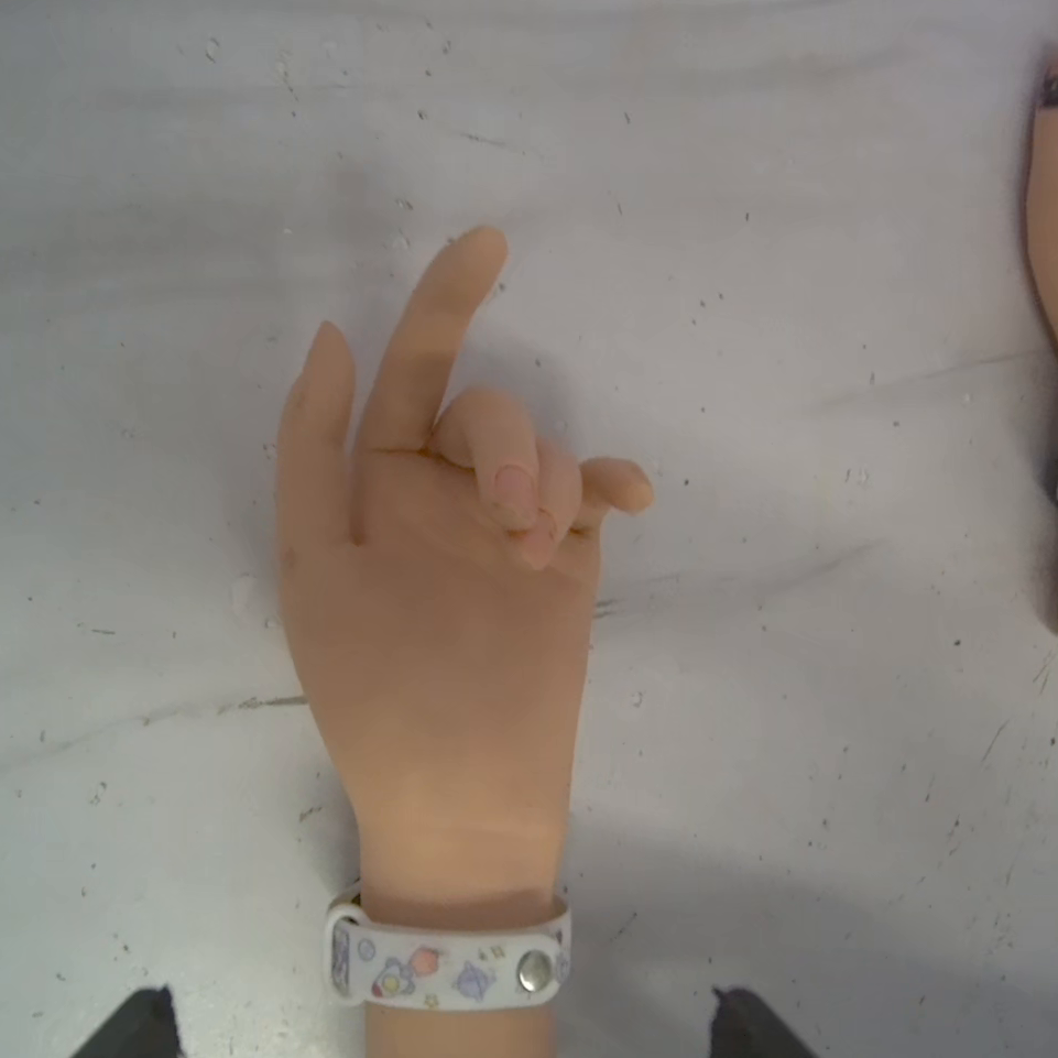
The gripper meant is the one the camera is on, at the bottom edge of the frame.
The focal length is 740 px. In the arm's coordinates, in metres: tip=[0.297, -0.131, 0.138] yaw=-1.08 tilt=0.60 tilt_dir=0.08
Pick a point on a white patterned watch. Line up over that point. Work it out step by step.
White patterned watch: pixel (392, 968)
Going straight down, the gripper lands at: (356, 861)
Offset right in the image ≈ 0.006 m
Offset up in the image ≈ -0.019 m
Image right, in the arm's axes = (cos(yaw), sin(yaw)) = (cos(-1.08), sin(-1.08)) = (0.471, -0.882)
Image up, in the arm's axes = (-sin(yaw), cos(yaw)) = (0.882, 0.471)
Move = offset right × image right + offset up × image up = 0.006 × (0.471, -0.882) + (-0.019) × (0.882, 0.471) = (-0.014, -0.014) m
New position = tip + move = (0.297, -0.131) + (-0.014, -0.014) = (0.283, -0.145) m
Length of the move = √((-0.014)² + (-0.014)²) = 0.01980 m
Already lined up (within 0.02 m)? 0.01980 < 0.02, so yes
